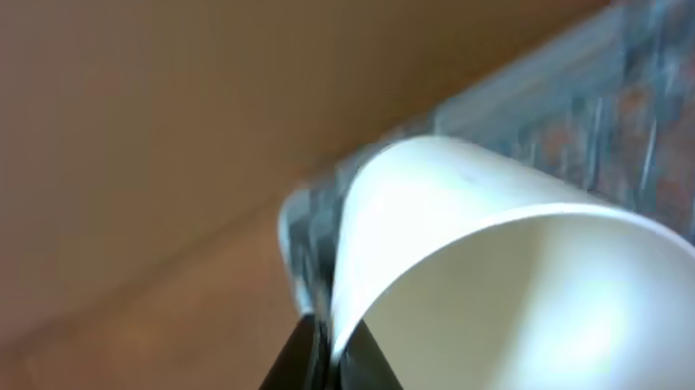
what is distance of the white bowl near (550, 301) to the camera
No need to be exact.
Answer: 139 millimeters
what is distance of point (252, 59) to the camera
No need to be exact.
Answer: 347 millimeters
what is distance of point (111, 53) to the camera
No need to be exact.
Answer: 299 millimeters
what is distance of point (394, 85) to the camera
No need to be exact.
Answer: 435 millimeters
